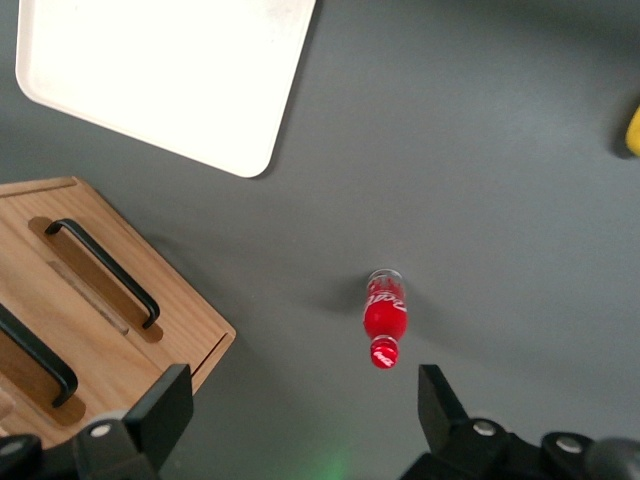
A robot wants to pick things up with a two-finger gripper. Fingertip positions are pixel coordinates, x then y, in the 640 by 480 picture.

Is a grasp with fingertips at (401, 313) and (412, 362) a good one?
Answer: No

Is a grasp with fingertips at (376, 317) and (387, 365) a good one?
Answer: Yes

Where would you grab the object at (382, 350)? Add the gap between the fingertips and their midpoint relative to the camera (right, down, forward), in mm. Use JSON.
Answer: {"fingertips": [[361, 341], [407, 341]], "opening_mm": 49, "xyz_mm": [64, 109, 412]}

